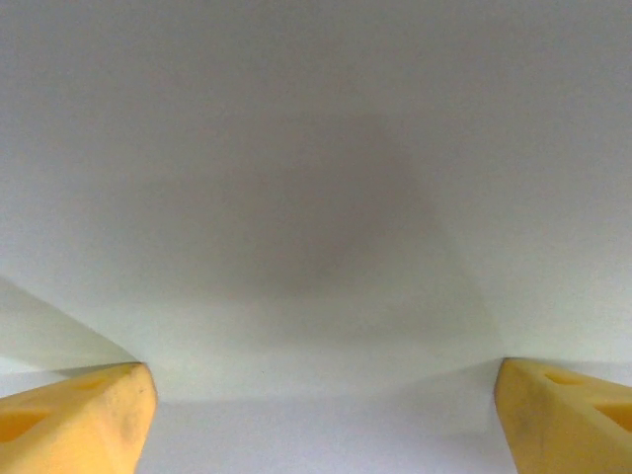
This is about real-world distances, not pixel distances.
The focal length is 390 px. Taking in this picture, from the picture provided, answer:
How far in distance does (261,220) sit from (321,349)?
0.04 meters

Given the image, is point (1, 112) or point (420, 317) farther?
point (420, 317)

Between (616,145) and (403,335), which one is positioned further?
(403,335)

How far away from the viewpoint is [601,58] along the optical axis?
0.06 metres

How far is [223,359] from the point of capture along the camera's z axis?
0.304 feet

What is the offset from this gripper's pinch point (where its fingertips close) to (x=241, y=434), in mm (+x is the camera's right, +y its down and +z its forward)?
(-22, 19, 12)

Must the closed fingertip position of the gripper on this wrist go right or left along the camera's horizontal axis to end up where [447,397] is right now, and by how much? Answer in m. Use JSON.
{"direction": "right", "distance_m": 0.032}

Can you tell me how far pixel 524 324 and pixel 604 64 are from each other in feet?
0.18

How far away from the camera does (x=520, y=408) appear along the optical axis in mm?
83

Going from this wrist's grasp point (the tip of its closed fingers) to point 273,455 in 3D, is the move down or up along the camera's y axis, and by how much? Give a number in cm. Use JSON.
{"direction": "down", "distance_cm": 2.8}

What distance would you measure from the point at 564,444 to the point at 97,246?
0.316 feet

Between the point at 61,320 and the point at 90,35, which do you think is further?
the point at 61,320

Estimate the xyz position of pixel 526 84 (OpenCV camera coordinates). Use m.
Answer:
(0.035, -0.026, 0.065)

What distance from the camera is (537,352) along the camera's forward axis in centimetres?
9.2

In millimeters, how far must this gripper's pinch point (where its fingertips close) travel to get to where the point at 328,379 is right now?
3

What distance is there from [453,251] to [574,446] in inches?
1.55

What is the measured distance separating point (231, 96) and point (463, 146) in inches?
1.64

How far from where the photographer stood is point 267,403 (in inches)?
3.93

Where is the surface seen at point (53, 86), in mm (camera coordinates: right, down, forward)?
(-44, -25, 64)

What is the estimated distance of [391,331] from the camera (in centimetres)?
8.9

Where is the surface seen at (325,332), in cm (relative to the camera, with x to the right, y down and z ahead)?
(0.2, 2.2, 8.9)

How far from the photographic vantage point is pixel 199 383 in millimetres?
96

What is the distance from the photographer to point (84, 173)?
0.234 ft

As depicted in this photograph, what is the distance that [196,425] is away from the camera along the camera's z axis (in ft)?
0.34

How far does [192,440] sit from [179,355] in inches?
1.26
